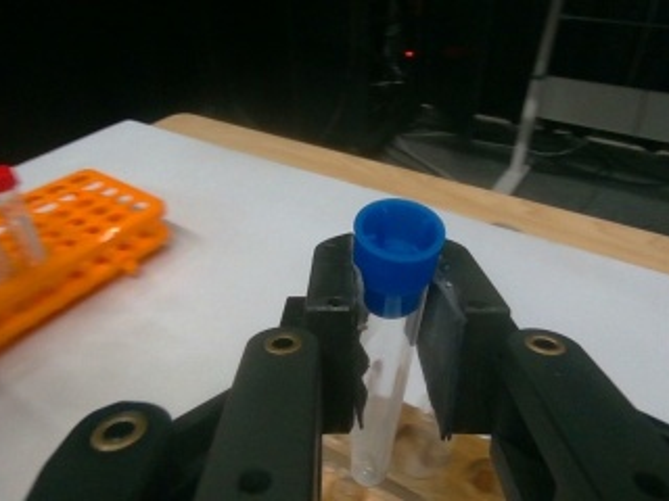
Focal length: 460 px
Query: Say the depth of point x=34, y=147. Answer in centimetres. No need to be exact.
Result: From the lens, point x=34, y=147 is about 115 centimeters away.
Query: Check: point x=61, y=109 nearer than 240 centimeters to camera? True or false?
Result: true
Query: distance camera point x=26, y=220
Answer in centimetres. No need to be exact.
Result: Looking through the camera, point x=26, y=220 is about 32 centimeters away.
